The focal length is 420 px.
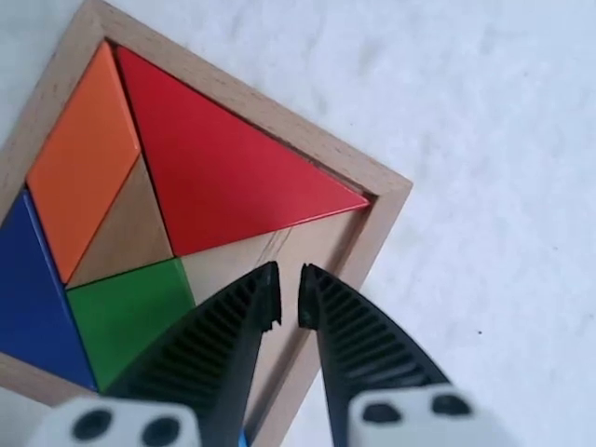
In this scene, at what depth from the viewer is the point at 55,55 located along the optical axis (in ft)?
0.455

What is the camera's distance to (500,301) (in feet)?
0.556

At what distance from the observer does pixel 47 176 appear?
0.452 feet

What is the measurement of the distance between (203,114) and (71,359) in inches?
3.70

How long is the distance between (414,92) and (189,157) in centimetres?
8.8

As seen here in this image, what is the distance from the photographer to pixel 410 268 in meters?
0.163

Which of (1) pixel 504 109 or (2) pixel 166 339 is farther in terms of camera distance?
(1) pixel 504 109

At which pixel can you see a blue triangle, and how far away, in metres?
(28, 298), 0.139 metres

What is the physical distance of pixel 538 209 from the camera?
0.562ft

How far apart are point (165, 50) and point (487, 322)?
15.7 cm

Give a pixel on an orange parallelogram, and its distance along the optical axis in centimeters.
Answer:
(84,158), 13.9 centimeters

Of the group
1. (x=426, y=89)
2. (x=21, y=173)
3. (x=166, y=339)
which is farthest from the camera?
(x=426, y=89)

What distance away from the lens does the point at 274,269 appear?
13.1cm

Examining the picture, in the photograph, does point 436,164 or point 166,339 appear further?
point 436,164

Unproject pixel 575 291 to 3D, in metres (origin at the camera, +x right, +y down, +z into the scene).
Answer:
(0.112, 0.028, 0.175)

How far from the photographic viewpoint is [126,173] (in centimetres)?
14.2

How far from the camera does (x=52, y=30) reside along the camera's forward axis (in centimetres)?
14.0

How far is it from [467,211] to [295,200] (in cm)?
6.9

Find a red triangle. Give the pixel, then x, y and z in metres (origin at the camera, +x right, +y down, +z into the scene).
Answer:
(223, 168), at (-0.028, -0.019, 0.146)

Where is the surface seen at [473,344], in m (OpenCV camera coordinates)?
(0.067, 0.048, 0.168)

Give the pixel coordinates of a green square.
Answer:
[126, 312]

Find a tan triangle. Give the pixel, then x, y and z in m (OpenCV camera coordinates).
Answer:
(126, 233), at (-0.061, 0.003, 0.142)
